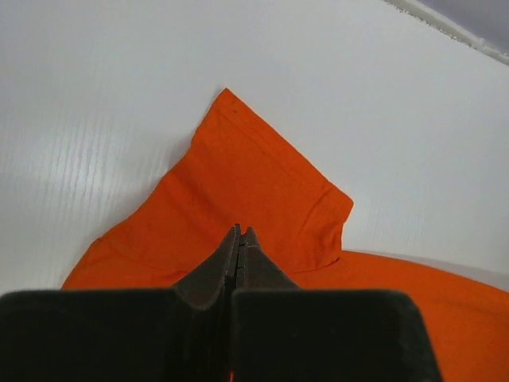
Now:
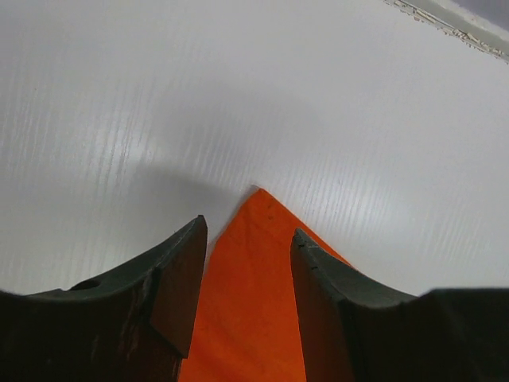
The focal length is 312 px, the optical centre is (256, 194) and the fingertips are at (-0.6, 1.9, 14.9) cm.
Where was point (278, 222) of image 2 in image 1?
[241, 115]
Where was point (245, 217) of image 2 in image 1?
[216, 110]
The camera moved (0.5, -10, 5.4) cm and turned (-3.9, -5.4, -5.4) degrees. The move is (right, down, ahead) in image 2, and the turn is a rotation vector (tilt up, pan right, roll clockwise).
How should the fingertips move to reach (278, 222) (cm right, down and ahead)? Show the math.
Match in image 1: (241, 115)
Lens distortion: small
With the camera's turn undone = (241, 115) rotated by (3.9, 5.4, 5.4) degrees = (279, 92)
Parallax in y = 92 - 222 = -130 px
Pixels from centre = 92 - 194 = -102 px
Depth = (focal length * move down - pixels from centre * move ahead) / parallax = (312 * (-10) - (-102) * 5.4) / (-130) = (-3120 - (-550.8)) / (-130) = -2569.2 / (-130) = 19.8 cm
Right of the camera = (x - centre x) * depth / focal length = (278 - 256) * 19.8 / 312 = 1.4 cm
Down from the camera = (y - centre y) * depth / focal length = (222 - 194) * 19.8 / 312 = 1.8 cm
From the fingertips = (right, down, depth) - fingertips = (1.4, 1.8, 19.8) - (-0.6, 1.9, 14.9) = (2.0, -0.1, 4.9) cm
Is that point where the fingertips would close? no
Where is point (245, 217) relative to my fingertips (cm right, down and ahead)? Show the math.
Match in image 1: (216, 110)
Lens distortion: small
With the camera's turn undone = (216, 110) rotated by (3.9, 5.4, 5.4) degrees = (254, 85)
Parallax in y = 85 - 217 = -132 px
Pixels from centre = 85 - 194 = -109 px
Depth = (focal length * move down - pixels from centre * move ahead) / parallax = (312 * (-10) - (-109) * 5.4) / (-132) = (-3120 - (-588.6)) / (-132) = -2531.4 / (-132) = 19.2 cm
Right of the camera = (x - centre x) * depth / focal length = (245 - 256) * 19.2 / 312 = -0.7 cm
Down from the camera = (y - centre y) * depth / focal length = (217 - 194) * 19.2 / 312 = 1.4 cm
From the fingertips = (right, down, depth) - fingertips = (-0.7, 1.4, 19.2) - (-0.6, 1.9, 14.9) = (-0.1, -0.5, 4.3) cm
Is that point where the fingertips would close? no
